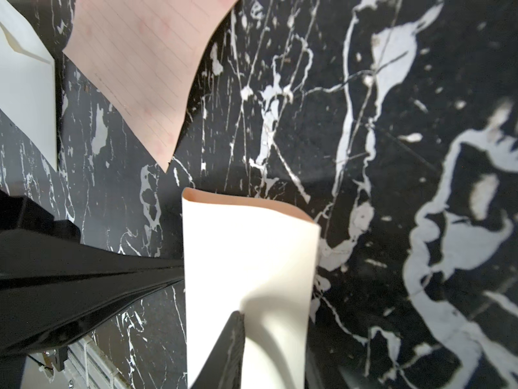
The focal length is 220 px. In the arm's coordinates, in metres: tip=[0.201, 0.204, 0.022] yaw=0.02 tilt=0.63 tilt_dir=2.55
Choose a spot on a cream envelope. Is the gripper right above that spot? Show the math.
Cream envelope: pixel (23, 62)
Where the gripper would land: (285, 305)
Error right in the image ≈ -0.325 m
Error up in the image ≈ 0.173 m
Image right, in the arm's axes = (cos(yaw), sin(yaw)) = (cos(0.02), sin(0.02)) = (1.000, 0.020)
Image up, in the arm's axes = (-sin(yaw), cos(yaw)) = (-0.020, 1.000)
Move = error right * image right + error up * image up = -0.325 * (1.000, 0.020) + 0.173 * (-0.020, 1.000) = (-0.328, 0.166) m
New position = tip + move = (0.201, 0.204) + (-0.328, 0.166) = (-0.127, 0.370) m
Distance to move = sqrt((-0.328)^2 + 0.166^2) = 0.368 m
Lined up (within 0.02 m)? 0.368 >= 0.02, so no
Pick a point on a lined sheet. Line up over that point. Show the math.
Lined sheet: pixel (135, 47)
Where the gripper would land: (285, 305)
Error right in the image ≈ -0.109 m
Error up in the image ≈ 0.136 m
Image right, in the arm's axes = (cos(yaw), sin(yaw)) = (cos(0.02), sin(0.02)) = (1.000, 0.020)
Image up, in the arm's axes = (-sin(yaw), cos(yaw)) = (-0.020, 1.000)
Move = error right * image right + error up * image up = -0.109 * (1.000, 0.020) + 0.136 * (-0.020, 1.000) = (-0.112, 0.134) m
New position = tip + move = (0.201, 0.204) + (-0.112, 0.134) = (0.089, 0.338) m
Distance to move = sqrt((-0.112)^2 + 0.134^2) = 0.175 m
Already lined up (within 0.02 m)? 0.175 >= 0.02, so no
